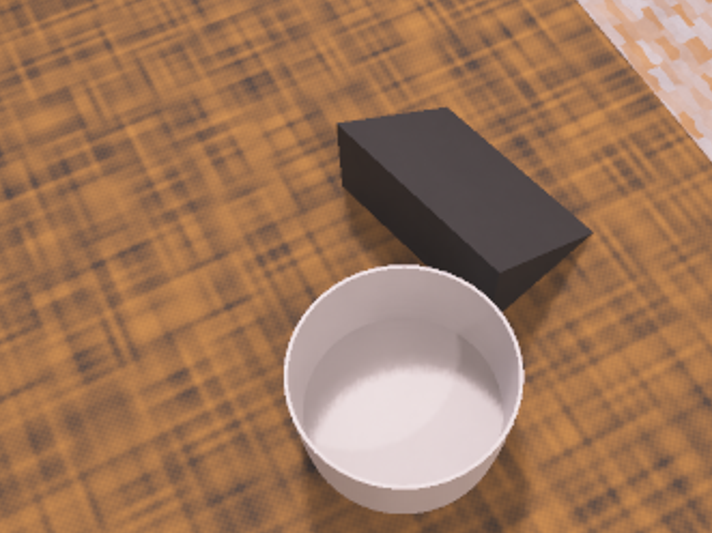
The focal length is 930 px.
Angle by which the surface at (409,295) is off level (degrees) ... 87
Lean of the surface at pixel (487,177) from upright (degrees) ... 54
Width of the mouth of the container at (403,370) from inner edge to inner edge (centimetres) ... 7
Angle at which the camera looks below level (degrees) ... 62
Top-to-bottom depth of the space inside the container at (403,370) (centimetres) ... 4
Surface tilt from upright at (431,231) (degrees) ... 0
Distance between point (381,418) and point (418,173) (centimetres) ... 9
